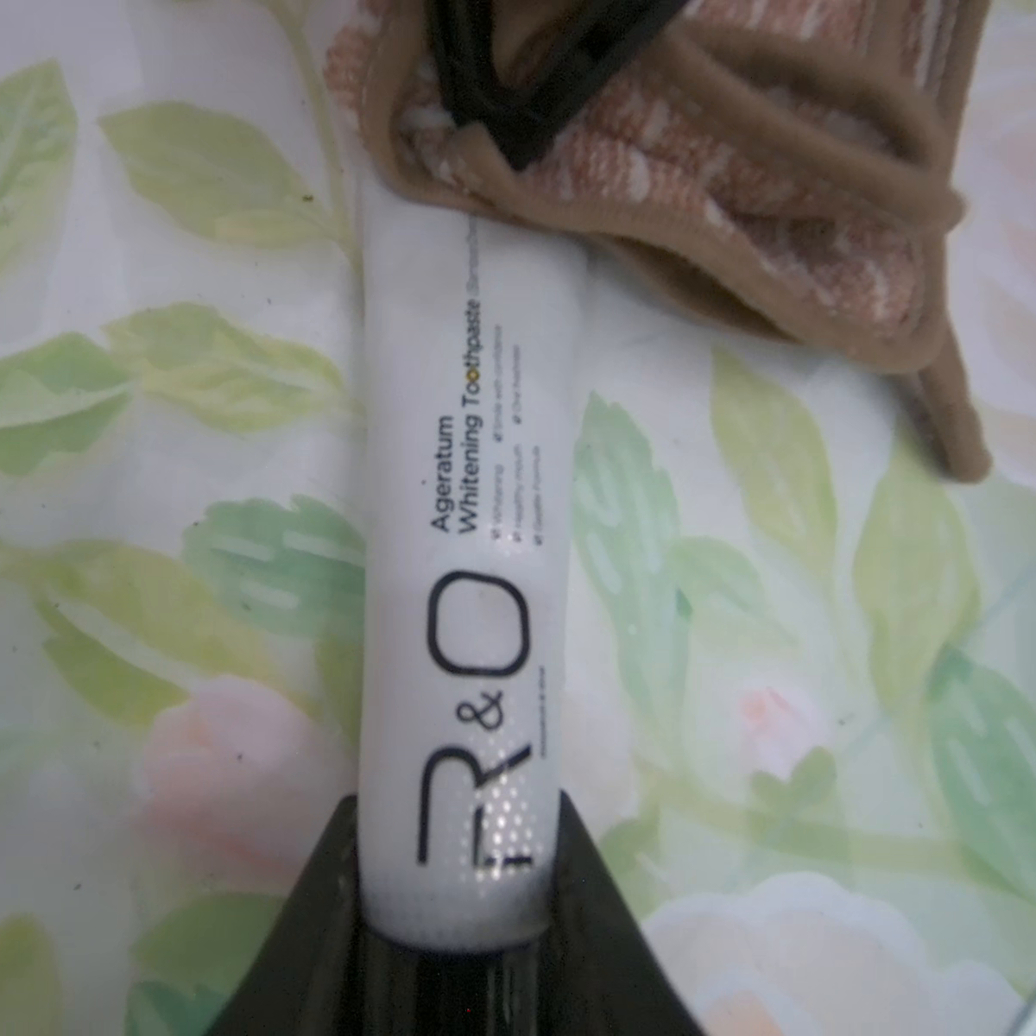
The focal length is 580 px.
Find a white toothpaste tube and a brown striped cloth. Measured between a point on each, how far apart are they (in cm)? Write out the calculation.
White toothpaste tube: pixel (467, 539), depth ≈ 8.9 cm
Brown striped cloth: pixel (723, 224), depth ≈ 9.8 cm
Difference across the image ≈ 6.5 cm
Depth difference = 9.8 - 8.9 = 0.9 cm
Total distance = √(difference across the image² + depth difference²) = √(6.5² + 0.9²) = 6.6 cm
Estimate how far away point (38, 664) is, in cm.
9.9
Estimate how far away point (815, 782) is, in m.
0.106
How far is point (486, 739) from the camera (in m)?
0.078
